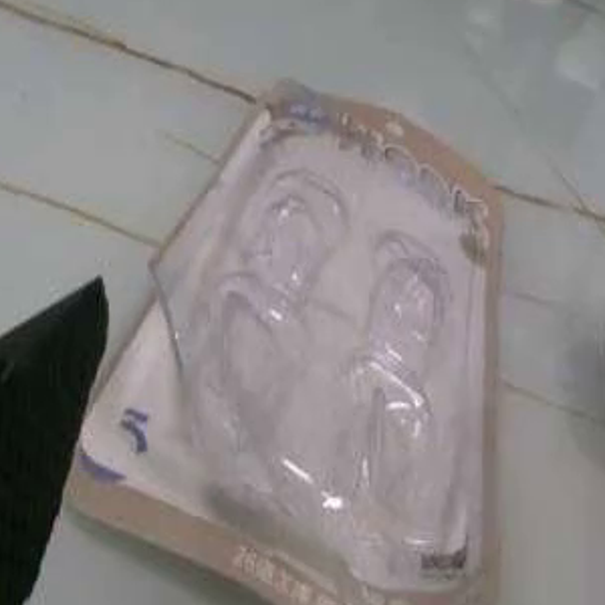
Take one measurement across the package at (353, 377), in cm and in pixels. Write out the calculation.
Actual size ≈ 11.5 cm
Edges: (152, 268), (492, 452)
Size in the image = sqrt((492 - 152)^2 + (452 - 268)^2) = 387 px
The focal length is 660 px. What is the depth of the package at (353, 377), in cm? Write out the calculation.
Depth = focal length * actual size / size in the image = 660 * 11.5 / 387 = 19.6 cm
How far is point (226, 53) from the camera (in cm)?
31.7
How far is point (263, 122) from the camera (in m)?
0.28
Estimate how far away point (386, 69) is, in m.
0.35
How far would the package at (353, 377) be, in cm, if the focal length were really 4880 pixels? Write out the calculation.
Depth = focal length * actual size / size in the image = 4880 * 11.5 / 387 = 145.0 cm
